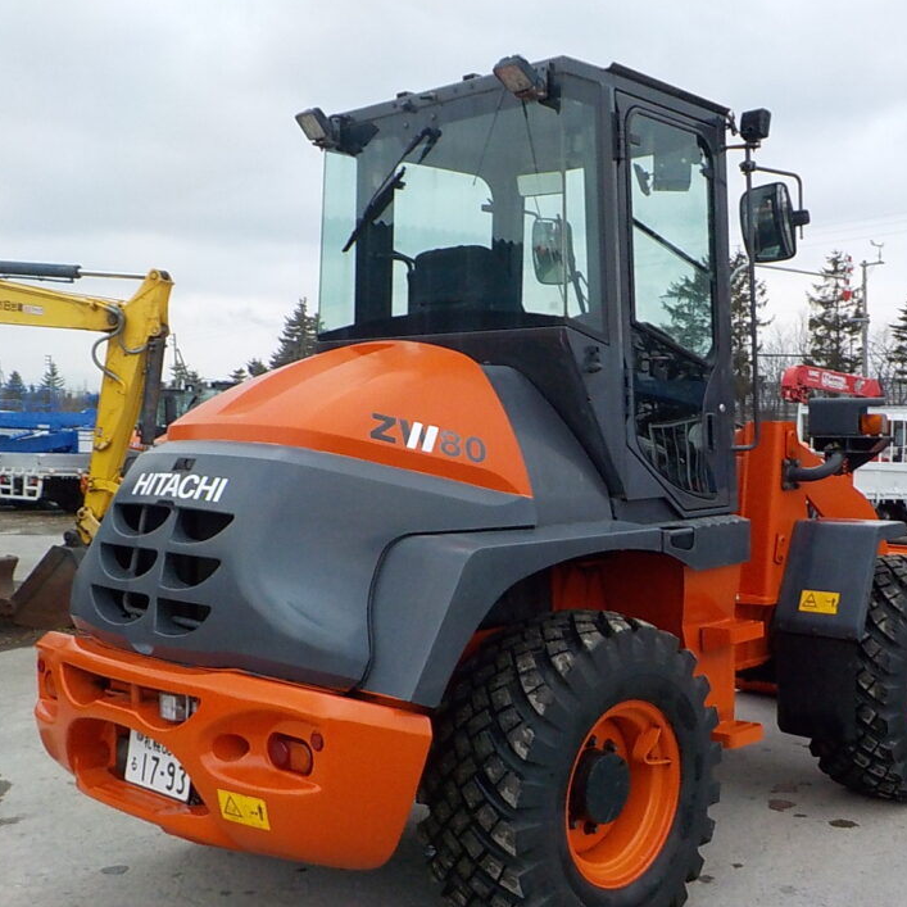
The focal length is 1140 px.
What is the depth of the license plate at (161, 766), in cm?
313.4
